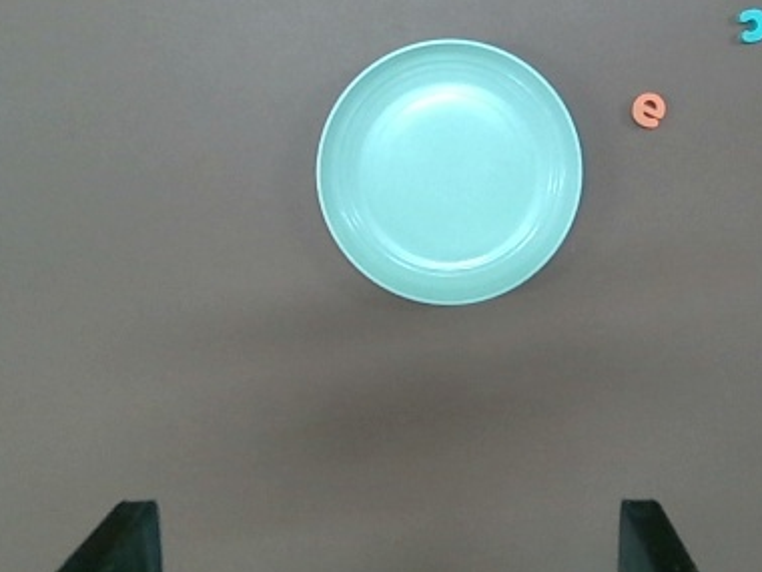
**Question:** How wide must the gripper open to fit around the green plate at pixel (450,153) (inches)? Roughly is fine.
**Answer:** 8 inches

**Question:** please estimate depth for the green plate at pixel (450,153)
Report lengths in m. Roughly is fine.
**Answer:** 0.59 metres

